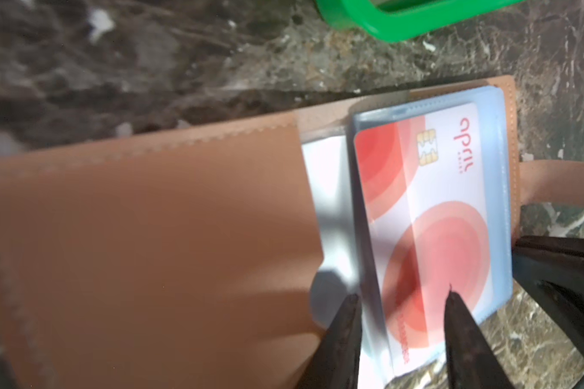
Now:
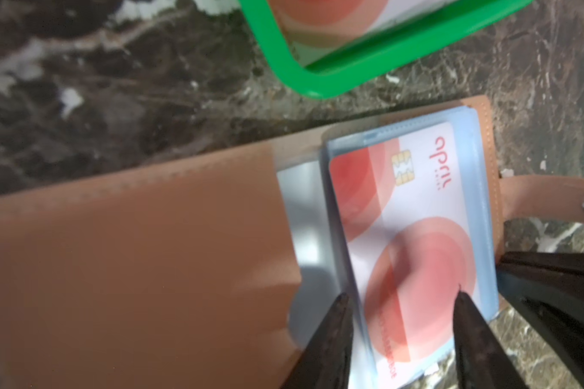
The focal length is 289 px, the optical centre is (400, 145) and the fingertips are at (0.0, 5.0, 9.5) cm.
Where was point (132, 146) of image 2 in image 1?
[164, 82]
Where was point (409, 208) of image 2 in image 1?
[431, 190]
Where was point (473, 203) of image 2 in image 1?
[493, 188]
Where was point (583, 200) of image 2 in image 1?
out of view
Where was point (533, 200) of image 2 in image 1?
[552, 186]
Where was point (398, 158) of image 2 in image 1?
[423, 137]
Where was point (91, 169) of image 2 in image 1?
[119, 103]
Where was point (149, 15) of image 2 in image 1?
out of view
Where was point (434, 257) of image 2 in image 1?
[452, 243]
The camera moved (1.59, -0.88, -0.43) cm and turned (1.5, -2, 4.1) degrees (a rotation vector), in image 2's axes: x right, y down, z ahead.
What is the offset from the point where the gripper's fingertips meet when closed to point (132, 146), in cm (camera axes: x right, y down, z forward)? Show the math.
Match in image 1: (164, 82)
Lens distortion: small
Corrected for the turn = (164, 82) rotated by (-1.5, 2, -4.1) degrees = (178, 108)
Disparity in x = 178 - 132 = 46 px
Pixels from centre = 178 - 400 = -222 px
Depth = (focal length * move right - pixels from centre * move ahead) / disparity = (289 * 1.59 - (-222) * (-0.43)) / 46 = (459.51 - 95.46) / 46 = 364.05 / 46 = 7.9 cm
Right of the camera = (x - centre x) * depth / focal length = (132 - 400) * 7.9 / 289 = -7.3 cm
Down from the camera = (y - centre y) * depth / focal length = (146 - 145) * 7.9 / 289 = 0.0 cm
From the fingertips = (right, down, depth) - fingertips = (-7.3, 0.0, 7.9) - (0.0, 5.0, 9.5) = (-7.3, -5.0, -1.6) cm
Between the fingers? no
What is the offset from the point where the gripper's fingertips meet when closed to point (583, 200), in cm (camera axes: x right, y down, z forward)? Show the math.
Match in image 1: out of view, so can't triangulate
Depth by eye ≈ 12.8 cm
Right of the camera ≈ 8.2 cm
Down from the camera ≈ 2.3 cm
From the fingertips = (right, down, depth) - fingertips = (8.2, 2.3, 12.8) - (0.0, 5.0, 9.5) = (8.2, -2.7, 3.3) cm
Between the fingers? no
